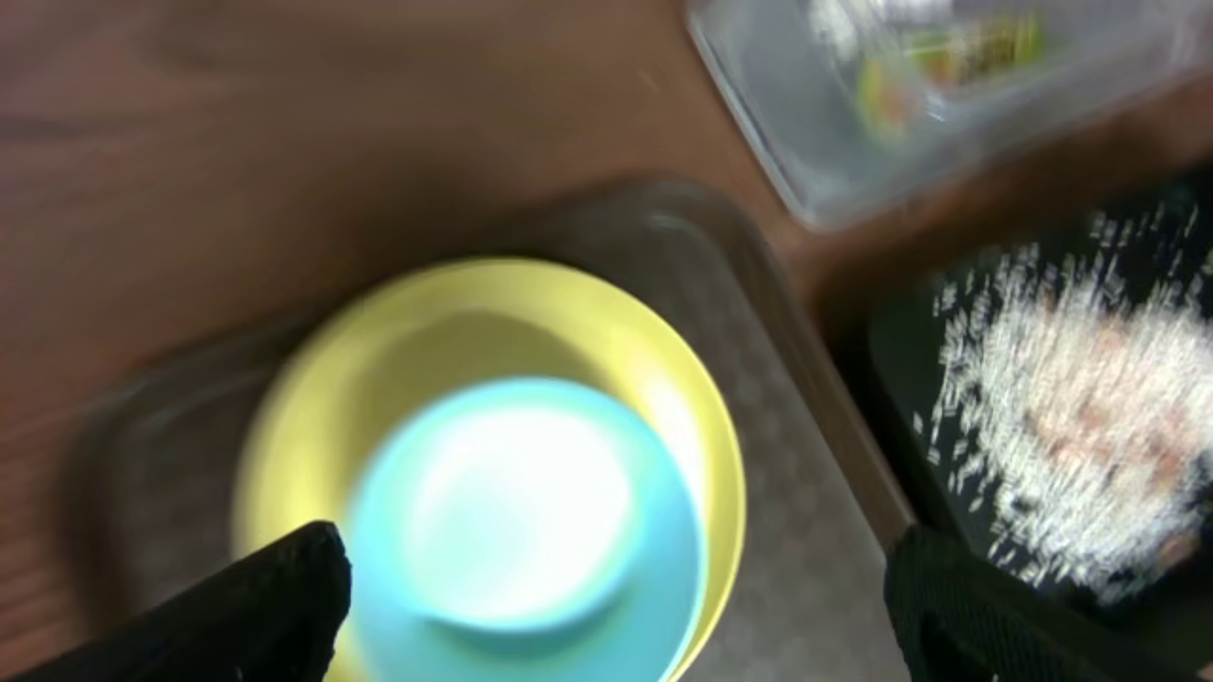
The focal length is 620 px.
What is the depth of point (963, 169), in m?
0.327
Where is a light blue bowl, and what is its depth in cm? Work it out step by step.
Location: (527, 548)
Edges: (353, 529), (702, 529)
Apparent size = 702 - 353 = 349 px
Physical size ~ 13.0 cm
Distance = focal length * physical size / apparent size = 620 * 13.0 / 349 = 23.1 cm
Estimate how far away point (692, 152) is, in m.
0.305
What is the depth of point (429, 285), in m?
0.249
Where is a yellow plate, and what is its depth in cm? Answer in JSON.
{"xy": [478, 321], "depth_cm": 25.8}
